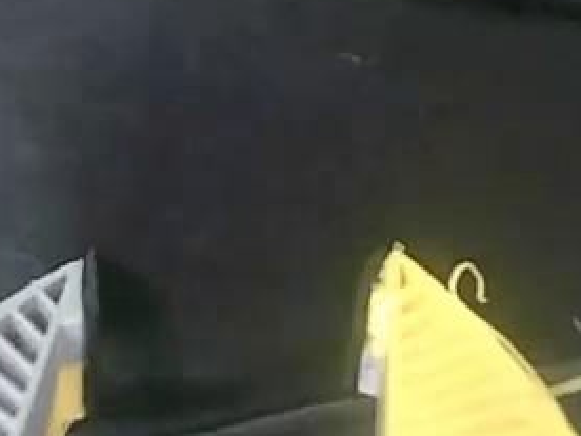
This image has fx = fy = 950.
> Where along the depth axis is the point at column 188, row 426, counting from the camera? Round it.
The depth is 15 cm.
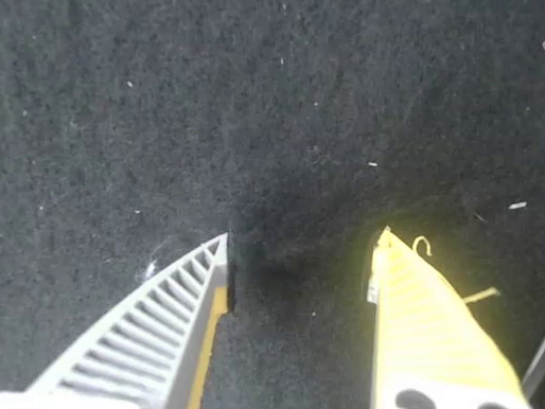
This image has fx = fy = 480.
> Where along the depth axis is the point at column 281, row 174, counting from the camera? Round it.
The depth is 13 cm.
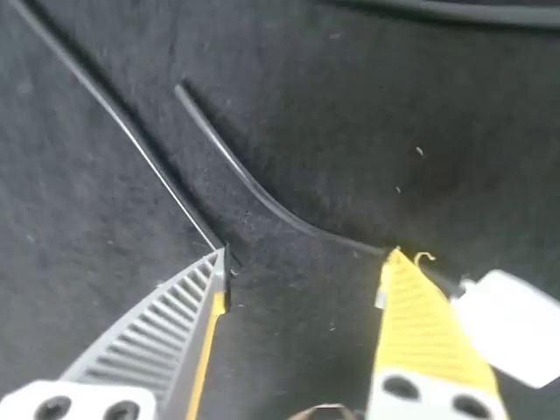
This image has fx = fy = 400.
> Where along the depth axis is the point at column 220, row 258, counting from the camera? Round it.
The depth is 12 cm.
